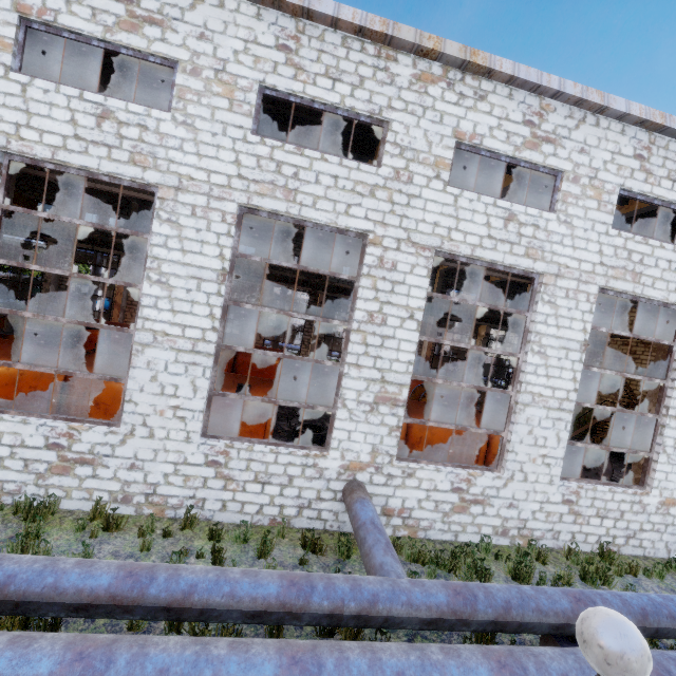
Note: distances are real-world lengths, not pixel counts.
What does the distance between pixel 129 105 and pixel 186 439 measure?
694 centimetres

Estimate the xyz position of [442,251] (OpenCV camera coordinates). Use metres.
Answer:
(2.46, -2.04, 8.01)

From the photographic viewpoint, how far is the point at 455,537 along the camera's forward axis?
8.43 m

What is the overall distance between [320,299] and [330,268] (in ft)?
8.92

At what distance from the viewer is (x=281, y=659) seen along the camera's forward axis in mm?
3477

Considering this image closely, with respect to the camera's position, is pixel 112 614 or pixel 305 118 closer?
pixel 112 614

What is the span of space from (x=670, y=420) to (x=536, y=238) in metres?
6.36

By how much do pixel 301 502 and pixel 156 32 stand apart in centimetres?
1032

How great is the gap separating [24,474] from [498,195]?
1572 centimetres

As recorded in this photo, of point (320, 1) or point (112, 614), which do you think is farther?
point (320, 1)

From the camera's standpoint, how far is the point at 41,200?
22.6 meters

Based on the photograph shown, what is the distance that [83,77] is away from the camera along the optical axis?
980cm

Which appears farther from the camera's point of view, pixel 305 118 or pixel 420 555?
pixel 305 118

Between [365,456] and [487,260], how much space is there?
5.50 m

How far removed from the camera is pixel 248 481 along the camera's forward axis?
7574 millimetres

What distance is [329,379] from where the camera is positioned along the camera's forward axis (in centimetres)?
2631

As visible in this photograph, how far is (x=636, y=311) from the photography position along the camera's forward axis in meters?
20.2

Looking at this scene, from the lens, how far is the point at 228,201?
7145mm

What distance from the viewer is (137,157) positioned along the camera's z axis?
6.84 m

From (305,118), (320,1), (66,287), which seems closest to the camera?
(320,1)

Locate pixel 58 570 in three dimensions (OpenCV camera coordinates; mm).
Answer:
(-3348, 2791, 4051)

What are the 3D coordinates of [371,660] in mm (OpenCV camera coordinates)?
(358, 3470, 3635)

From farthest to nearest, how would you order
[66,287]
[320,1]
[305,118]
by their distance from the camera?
[66,287] → [305,118] → [320,1]
